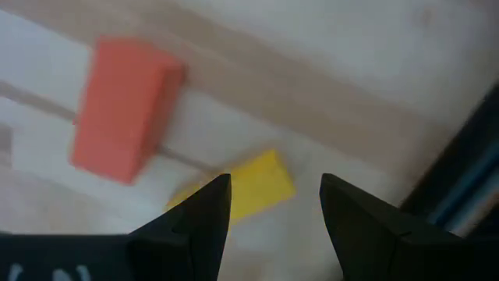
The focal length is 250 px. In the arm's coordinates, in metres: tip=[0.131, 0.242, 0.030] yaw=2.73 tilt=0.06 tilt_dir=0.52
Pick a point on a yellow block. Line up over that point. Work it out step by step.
Yellow block: at (237, 193)
Spot straight below the gripper: (273, 144)
Error right in the image ≈ -0.021 m
Error up in the image ≈ -0.028 m
Image right, in the arm's axes = (cos(yaw), sin(yaw)) = (cos(2.73), sin(2.73)) = (-0.916, 0.400)
Image up, in the arm's axes = (-sin(yaw), cos(yaw)) = (-0.400, -0.916)
Move = error right · image right + error up · image up = -0.021 · (-0.916, 0.400) + (-0.028) · (-0.400, -0.916) = (0.030, 0.017) m
Goal = tip + move = (0.131, 0.242) + (0.030, 0.017) = (0.161, 0.259) m
Distance to move = √(0.030² + 0.017²) = 0.034 m
Lined up before the move (within 0.02 m)? 0.034 ≥ 0.02, so no
